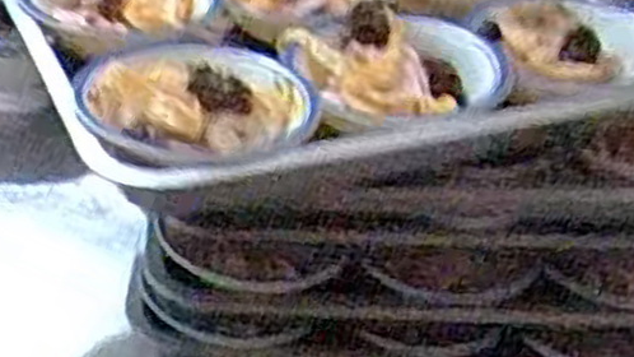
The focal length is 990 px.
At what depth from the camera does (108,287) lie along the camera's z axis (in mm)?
736

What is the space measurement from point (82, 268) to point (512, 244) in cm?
32.7

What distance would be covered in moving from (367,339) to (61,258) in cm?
25.7

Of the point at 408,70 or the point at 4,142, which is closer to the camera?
the point at 408,70

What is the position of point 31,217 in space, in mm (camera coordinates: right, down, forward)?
(-226, 31, 771)

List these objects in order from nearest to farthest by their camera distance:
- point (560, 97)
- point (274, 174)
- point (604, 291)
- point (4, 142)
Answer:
point (274, 174)
point (560, 97)
point (604, 291)
point (4, 142)

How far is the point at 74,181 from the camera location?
80.6 cm

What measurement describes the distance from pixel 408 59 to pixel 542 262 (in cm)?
15.2

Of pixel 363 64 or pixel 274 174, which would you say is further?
pixel 363 64

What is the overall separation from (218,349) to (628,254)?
0.259 metres

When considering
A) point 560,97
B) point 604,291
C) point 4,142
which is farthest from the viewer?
point 4,142

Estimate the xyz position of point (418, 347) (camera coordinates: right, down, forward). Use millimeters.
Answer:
(64, 108, 644)

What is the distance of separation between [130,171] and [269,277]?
0.562ft

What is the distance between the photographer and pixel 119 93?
1.701 feet

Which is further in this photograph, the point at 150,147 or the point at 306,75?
the point at 306,75

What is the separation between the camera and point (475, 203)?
589 mm

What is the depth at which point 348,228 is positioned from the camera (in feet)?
1.962

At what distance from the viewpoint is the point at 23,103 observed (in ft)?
2.730

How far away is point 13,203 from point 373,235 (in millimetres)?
332

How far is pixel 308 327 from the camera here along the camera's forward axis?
63.1cm

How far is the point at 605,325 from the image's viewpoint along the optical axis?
64.1 centimetres

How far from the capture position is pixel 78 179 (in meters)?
0.802

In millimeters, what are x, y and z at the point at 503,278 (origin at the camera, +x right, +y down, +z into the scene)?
(114, 61, 624)
